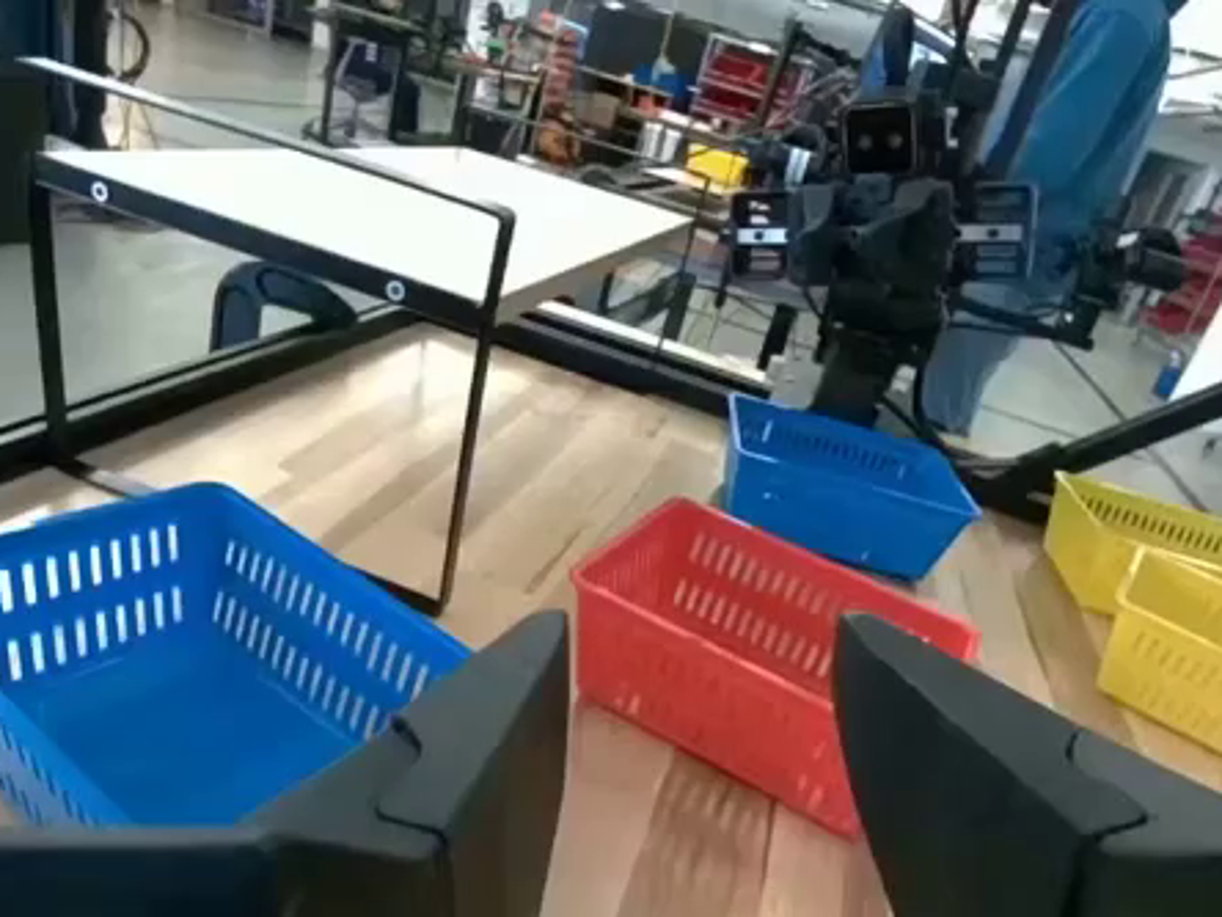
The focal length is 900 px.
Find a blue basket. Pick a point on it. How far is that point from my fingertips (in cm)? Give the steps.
Where the fingertips would meet: at (719, 657), depth ≈ 11.0 cm
Blue basket: at (854, 491), depth ≈ 52.7 cm
Ahead = object depth − fingertip depth = 52.7 − 11.0 = 41.7 cm
Right of the fingertips ≈ 11.9 cm
Down from the fingertips ≈ -2.5 cm
Distance = √(ahead² + right² + down²) = √(41.7² + 11.9² + (-2.5)²) = 43.4 cm
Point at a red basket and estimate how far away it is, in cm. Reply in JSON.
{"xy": [714, 604], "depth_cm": 43.6}
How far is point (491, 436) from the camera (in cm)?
59.3
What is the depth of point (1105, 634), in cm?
56.4
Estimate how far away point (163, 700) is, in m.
0.309
